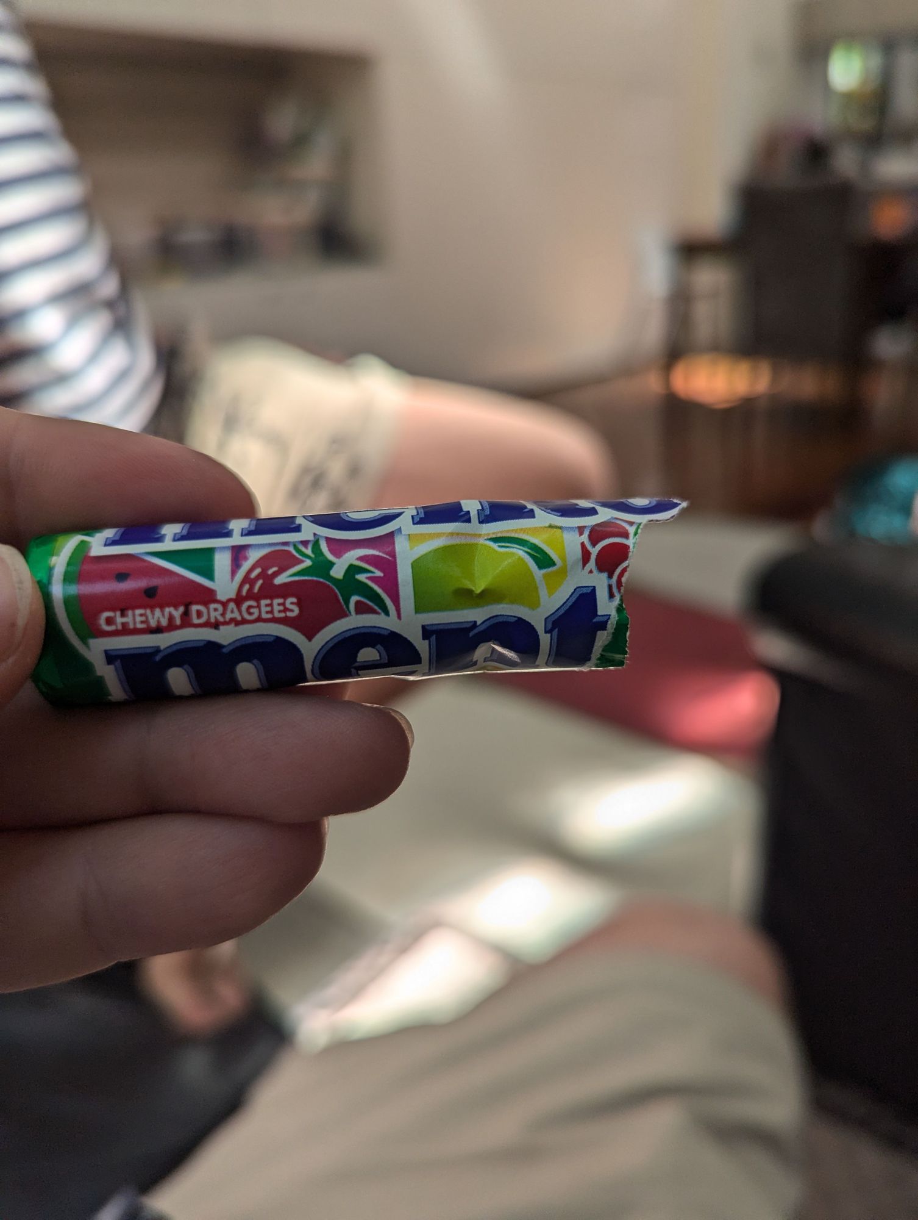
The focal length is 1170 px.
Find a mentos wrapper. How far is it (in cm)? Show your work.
Location: (335, 598)
Edges: (47, 622), (681, 505)
Span in the image = sqrt((681 - 47)^2 + (622 - 505)^2) = 645 px
True span ≈ 8.2 cm
Depth = focal length * true span / span in the image = 1170 * 8.2 / 645 = 14.9 cm
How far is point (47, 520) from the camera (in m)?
0.156
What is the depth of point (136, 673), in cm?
15.0
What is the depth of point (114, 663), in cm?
15.0
